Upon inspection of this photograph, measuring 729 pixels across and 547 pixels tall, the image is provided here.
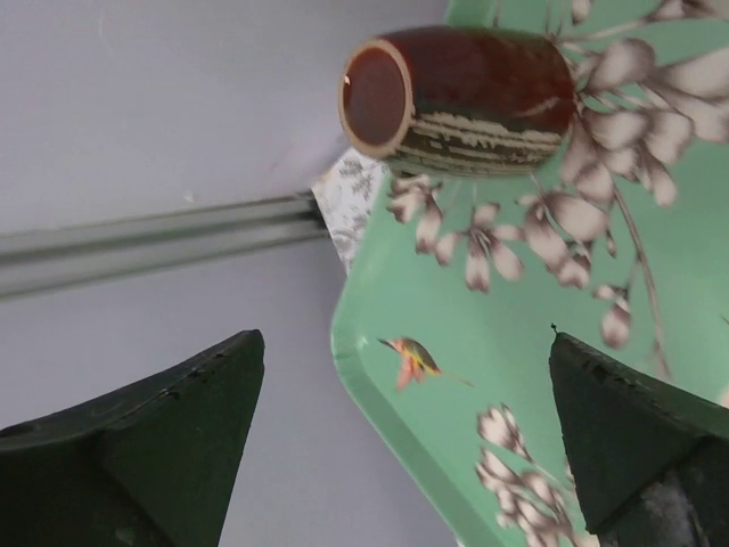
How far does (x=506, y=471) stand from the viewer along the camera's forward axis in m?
0.28

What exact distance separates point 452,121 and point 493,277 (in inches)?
4.28

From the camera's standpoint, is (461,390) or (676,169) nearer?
(676,169)

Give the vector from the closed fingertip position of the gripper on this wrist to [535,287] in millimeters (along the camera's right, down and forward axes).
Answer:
(73, -13, 89)

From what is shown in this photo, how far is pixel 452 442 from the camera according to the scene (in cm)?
31.0

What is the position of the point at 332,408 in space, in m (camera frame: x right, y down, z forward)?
(-0.024, 0.104, 0.381)

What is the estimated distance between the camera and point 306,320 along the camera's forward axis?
15.59 inches

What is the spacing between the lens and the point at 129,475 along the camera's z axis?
0.08 meters

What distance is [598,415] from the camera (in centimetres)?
10.4

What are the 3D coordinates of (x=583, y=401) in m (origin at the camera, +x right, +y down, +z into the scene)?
(0.053, 0.031, 0.114)

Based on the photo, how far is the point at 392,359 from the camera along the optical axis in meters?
0.34

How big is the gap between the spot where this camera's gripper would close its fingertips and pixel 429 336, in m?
0.16

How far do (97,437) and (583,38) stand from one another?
0.22 meters

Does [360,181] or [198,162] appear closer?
[198,162]

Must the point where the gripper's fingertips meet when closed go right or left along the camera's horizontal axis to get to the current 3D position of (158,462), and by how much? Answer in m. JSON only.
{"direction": "left", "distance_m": 0.049}

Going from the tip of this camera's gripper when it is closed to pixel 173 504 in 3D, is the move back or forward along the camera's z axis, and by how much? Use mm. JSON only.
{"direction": "back", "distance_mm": 52}

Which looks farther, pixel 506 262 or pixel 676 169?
pixel 506 262

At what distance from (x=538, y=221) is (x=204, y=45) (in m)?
0.17

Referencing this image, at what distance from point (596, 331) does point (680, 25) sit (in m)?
0.13

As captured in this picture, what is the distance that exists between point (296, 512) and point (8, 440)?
30.9 centimetres

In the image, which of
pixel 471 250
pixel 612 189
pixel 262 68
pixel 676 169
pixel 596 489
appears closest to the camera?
pixel 596 489

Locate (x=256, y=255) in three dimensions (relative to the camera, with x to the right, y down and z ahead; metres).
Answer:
(-0.083, -0.014, 0.391)

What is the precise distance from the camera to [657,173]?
184mm

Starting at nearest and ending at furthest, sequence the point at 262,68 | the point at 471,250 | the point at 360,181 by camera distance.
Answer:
the point at 262,68
the point at 471,250
the point at 360,181

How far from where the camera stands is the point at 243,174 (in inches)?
13.07

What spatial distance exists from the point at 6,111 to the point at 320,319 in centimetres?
24.2

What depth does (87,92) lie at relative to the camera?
21.6 centimetres
